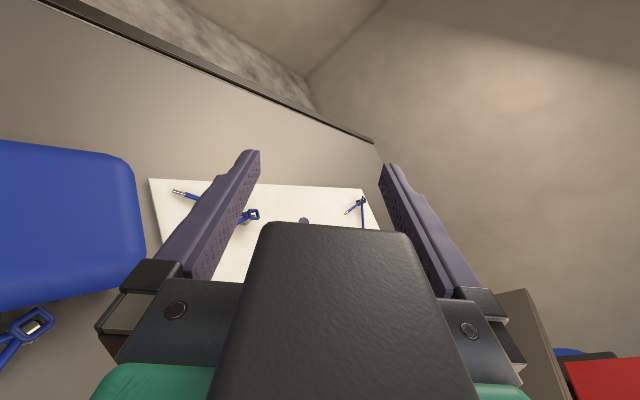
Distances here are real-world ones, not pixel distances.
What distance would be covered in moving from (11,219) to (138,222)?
92 mm

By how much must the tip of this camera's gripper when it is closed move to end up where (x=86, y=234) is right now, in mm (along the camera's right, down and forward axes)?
(-224, 55, 70)

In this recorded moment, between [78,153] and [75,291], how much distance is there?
0.467 feet

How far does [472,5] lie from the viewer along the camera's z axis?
2.124m

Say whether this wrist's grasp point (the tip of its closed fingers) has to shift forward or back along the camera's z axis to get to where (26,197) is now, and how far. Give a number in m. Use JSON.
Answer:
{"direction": "forward", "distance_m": 0.050}

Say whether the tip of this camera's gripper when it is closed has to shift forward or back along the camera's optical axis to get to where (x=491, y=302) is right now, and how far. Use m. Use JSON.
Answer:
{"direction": "back", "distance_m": 0.091}

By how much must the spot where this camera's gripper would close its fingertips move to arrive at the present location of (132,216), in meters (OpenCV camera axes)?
(-0.210, 0.040, 0.109)

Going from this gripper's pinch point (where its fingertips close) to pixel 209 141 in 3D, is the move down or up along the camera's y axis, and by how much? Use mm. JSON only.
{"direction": "up", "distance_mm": 93}

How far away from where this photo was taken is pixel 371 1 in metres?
2.505

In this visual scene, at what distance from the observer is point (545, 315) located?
1887mm

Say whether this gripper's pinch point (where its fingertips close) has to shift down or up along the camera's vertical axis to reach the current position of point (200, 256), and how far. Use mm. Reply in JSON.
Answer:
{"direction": "down", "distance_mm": 40}

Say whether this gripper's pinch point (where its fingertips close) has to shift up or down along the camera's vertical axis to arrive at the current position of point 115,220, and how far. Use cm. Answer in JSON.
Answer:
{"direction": "down", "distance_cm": 4.3}

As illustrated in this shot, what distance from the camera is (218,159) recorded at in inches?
19.03

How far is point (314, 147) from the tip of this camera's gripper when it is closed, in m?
0.670

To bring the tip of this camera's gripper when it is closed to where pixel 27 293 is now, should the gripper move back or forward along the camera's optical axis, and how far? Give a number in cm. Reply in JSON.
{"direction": "forward", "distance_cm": 3.5}

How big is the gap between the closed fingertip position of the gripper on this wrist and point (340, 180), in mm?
695

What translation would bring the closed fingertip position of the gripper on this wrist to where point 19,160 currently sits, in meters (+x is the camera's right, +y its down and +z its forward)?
(-0.273, -0.014, 0.058)

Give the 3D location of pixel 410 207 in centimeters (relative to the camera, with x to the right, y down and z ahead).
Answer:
(4.4, 0.4, 12.1)

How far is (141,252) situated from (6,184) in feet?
0.385

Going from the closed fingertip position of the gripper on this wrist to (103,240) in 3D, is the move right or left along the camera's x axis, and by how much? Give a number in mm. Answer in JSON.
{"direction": "left", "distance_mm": 214}
